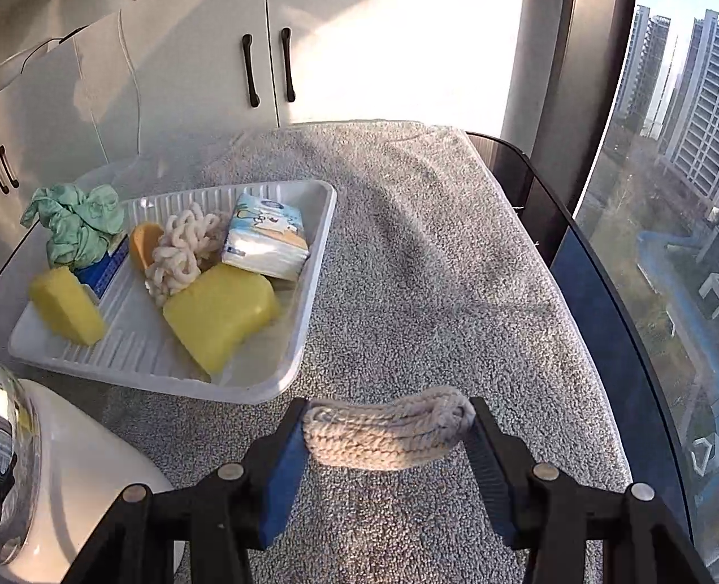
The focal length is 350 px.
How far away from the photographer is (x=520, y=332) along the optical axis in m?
0.204

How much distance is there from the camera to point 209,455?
0.525ft

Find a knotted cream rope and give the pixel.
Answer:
(182, 251)

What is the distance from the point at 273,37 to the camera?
42.1 cm

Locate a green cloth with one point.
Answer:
(78, 225)

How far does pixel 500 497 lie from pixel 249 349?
0.172m

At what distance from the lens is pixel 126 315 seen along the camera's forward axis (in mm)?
230

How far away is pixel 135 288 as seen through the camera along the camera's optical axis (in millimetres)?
249

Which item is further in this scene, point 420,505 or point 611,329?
point 611,329

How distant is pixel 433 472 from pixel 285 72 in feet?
1.818

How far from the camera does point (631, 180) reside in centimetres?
49.5

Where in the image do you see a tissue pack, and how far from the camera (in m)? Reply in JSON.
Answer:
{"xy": [267, 242], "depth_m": 0.205}

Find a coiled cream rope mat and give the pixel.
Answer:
(386, 432)

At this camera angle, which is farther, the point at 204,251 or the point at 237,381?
the point at 204,251

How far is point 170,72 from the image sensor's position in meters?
0.438

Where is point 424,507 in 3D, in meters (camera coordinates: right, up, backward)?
(0.030, -0.102, -0.139)

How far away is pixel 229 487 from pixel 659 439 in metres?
0.246

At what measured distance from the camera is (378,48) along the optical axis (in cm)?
44.4

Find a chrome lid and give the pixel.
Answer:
(7,485)

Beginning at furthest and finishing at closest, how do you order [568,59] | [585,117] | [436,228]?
1. [585,117]
2. [568,59]
3. [436,228]

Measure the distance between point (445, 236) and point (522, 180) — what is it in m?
0.198

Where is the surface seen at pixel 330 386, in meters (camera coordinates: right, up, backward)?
(-0.017, -0.052, -0.187)
